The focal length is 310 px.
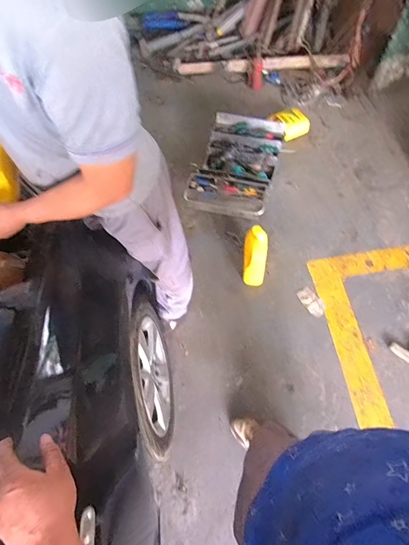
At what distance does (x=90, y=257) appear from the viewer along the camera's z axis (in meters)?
0.84

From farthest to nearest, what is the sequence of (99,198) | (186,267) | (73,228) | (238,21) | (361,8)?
(238,21) → (361,8) → (186,267) → (73,228) → (99,198)

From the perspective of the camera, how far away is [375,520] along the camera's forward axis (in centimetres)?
24.7

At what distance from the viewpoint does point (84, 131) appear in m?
0.47

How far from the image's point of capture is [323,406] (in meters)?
1.27

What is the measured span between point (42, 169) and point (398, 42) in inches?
81.25

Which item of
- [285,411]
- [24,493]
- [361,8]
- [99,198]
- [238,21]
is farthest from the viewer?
[238,21]

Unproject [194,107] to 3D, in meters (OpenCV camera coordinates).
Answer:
(-0.070, -1.177, 2.231)

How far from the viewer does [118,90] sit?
438 mm

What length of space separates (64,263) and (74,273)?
1.38 inches

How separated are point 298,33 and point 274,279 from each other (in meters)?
1.70

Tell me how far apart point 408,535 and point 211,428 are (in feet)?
3.79

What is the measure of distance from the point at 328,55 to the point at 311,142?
0.66m

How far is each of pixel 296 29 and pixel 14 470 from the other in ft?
8.55

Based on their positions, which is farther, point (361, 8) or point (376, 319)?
point (361, 8)

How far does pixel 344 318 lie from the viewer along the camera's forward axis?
4.653 ft

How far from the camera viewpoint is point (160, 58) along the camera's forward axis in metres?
2.33

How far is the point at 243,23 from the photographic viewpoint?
2201 mm

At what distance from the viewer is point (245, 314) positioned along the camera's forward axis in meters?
1.45

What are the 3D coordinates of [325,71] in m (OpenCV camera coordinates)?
(0.790, -1.310, 2.033)

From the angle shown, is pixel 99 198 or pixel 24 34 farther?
pixel 99 198

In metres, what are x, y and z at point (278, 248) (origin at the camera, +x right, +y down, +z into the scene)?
(0.381, -0.123, 1.617)

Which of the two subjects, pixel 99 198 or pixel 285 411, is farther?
pixel 285 411
